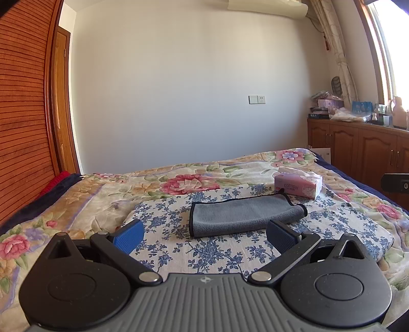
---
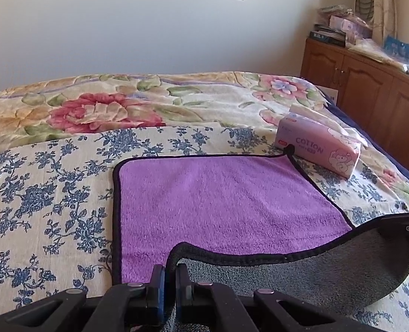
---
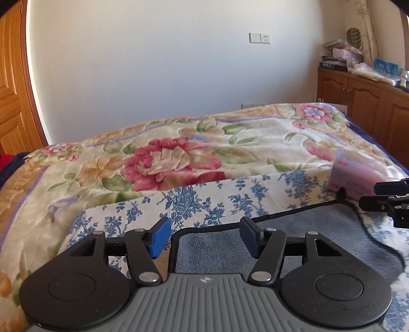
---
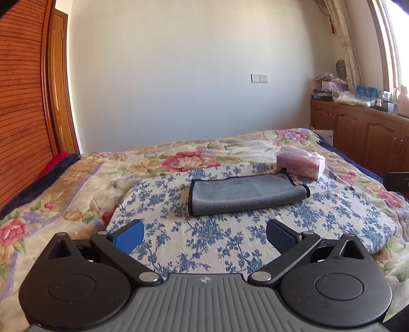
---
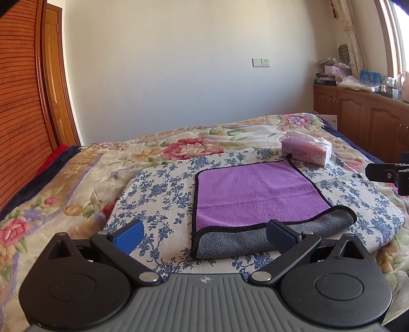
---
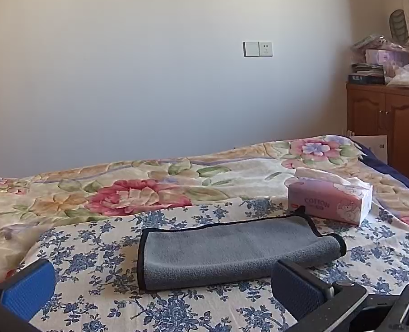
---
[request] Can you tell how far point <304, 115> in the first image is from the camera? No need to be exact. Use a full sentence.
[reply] The range from the camera to point <304, 115> in the first image is 1.8m.
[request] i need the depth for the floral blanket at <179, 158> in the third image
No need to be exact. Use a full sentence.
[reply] The scene depth at the floral blanket at <179, 158> in the third image is 0.5m.
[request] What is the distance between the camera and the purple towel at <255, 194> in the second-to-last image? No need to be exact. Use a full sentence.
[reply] The z-distance from the camera to the purple towel at <255, 194> in the second-to-last image is 0.4m.
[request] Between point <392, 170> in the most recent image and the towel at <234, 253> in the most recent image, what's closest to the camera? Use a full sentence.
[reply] Of point <392, 170> in the most recent image and the towel at <234, 253> in the most recent image, nearest the camera position is the towel at <234, 253> in the most recent image.
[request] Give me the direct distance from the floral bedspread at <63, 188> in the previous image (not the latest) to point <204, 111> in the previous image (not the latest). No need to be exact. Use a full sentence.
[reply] A straight line from the floral bedspread at <63, 188> in the previous image (not the latest) to point <204, 111> in the previous image (not the latest) would be 1.5m long.
